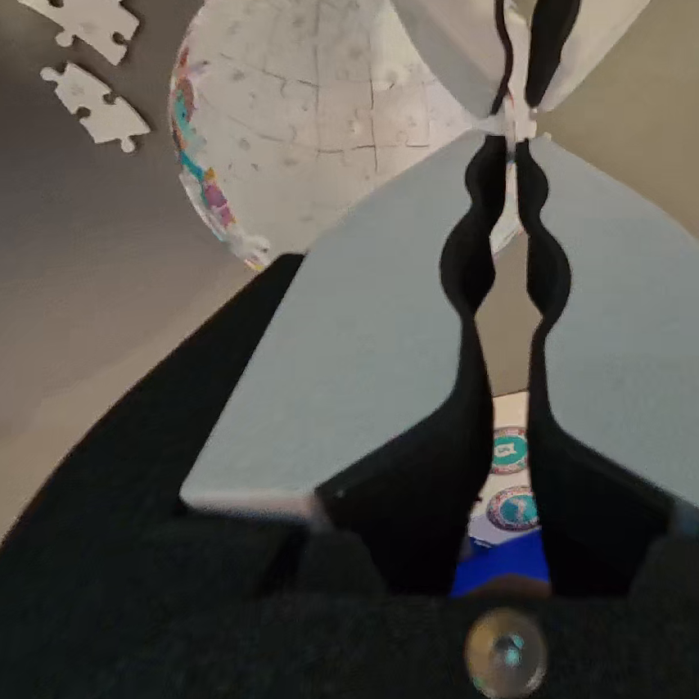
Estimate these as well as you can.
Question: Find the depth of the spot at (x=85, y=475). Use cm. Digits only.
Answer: 7.8

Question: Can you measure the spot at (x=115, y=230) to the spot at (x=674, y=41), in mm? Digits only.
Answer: 282

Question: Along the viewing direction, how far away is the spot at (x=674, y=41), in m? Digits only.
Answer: 0.251

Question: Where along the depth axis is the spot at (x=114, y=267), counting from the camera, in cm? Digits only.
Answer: 36.7

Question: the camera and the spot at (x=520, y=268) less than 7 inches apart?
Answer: Nope.

